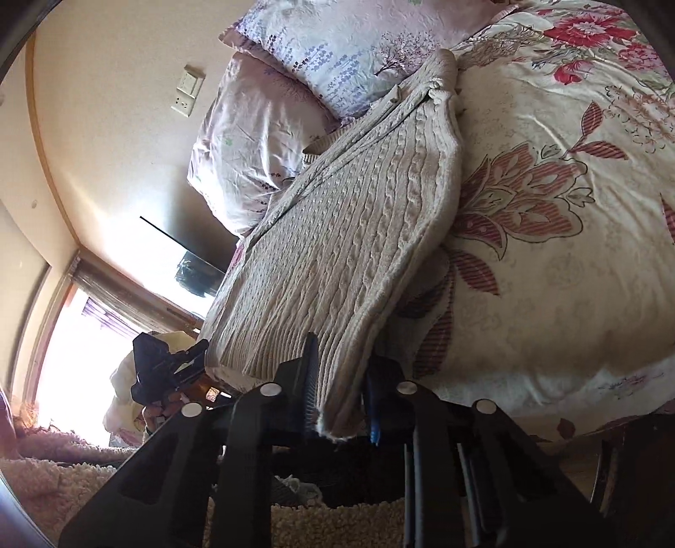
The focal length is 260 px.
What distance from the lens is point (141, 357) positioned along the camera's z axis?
1.076 feet

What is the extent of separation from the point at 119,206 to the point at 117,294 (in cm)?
217.9

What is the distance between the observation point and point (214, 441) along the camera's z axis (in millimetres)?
60

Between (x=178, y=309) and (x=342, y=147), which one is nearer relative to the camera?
(x=342, y=147)

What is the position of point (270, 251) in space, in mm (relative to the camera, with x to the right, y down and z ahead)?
(-103, -34, 393)

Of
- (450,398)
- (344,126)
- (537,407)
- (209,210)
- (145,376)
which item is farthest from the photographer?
(209,210)

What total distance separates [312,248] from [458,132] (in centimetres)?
17.2

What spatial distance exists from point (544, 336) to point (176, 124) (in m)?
1.02

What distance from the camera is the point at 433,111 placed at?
18.3 cm

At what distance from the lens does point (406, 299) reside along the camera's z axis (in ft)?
0.41

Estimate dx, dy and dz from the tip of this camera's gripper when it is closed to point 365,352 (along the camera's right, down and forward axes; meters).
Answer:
(0.010, -0.006, -0.032)

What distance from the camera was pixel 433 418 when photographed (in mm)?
61

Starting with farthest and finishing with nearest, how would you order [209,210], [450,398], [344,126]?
[209,210]
[344,126]
[450,398]

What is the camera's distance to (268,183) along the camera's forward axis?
0.62 m

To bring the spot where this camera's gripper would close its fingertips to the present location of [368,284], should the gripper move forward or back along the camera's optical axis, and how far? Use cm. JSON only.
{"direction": "forward", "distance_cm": 2.0}

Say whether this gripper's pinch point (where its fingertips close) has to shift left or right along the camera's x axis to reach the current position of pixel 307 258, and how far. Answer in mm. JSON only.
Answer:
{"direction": "left", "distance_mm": 29}

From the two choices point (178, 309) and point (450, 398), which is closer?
point (450, 398)

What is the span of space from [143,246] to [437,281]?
2.20 meters

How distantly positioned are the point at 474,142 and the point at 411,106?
122 millimetres

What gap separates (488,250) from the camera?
0.10 meters

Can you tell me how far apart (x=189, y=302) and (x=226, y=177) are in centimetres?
229.7

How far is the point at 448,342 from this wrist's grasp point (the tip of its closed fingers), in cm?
5.6

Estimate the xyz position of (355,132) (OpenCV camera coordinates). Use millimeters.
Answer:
(26, -198, 326)

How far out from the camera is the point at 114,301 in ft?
8.13

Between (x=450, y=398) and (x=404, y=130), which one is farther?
(x=404, y=130)

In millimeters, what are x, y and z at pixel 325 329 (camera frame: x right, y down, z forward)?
(-7, 35, 160)

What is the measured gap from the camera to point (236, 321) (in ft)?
1.17
